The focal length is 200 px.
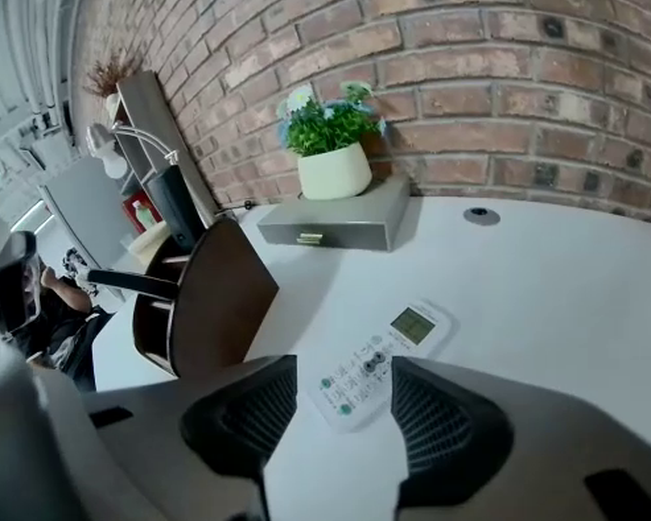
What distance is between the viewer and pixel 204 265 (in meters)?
0.170

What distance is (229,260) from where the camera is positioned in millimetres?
198

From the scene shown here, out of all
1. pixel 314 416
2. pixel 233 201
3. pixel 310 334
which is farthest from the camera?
pixel 233 201

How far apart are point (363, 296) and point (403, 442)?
0.147 m

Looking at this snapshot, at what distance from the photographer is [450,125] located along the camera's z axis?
254 mm

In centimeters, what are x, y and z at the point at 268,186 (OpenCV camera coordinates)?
(-16.2, -20.9, 54.1)

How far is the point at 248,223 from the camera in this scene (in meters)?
0.518

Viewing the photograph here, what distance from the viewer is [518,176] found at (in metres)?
0.241

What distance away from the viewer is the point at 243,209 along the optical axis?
2.105ft

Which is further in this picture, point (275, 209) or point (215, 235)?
point (275, 209)

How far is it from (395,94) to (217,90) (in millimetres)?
444

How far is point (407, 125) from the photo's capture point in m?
0.289

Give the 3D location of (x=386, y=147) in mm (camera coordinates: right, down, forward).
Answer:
(110, -211, 332)

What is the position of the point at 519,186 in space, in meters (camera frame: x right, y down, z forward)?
(0.336, -0.131, 0.249)

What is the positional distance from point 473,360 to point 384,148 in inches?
14.06

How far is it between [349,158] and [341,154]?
0.56 inches

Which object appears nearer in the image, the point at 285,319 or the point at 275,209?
the point at 285,319

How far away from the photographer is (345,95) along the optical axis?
0.982 feet

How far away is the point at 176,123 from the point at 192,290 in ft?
2.431

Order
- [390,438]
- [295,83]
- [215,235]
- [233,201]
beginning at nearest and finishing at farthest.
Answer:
[390,438] → [215,235] → [295,83] → [233,201]

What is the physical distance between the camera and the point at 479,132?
0.775 feet

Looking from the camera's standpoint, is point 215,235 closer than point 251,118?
Yes
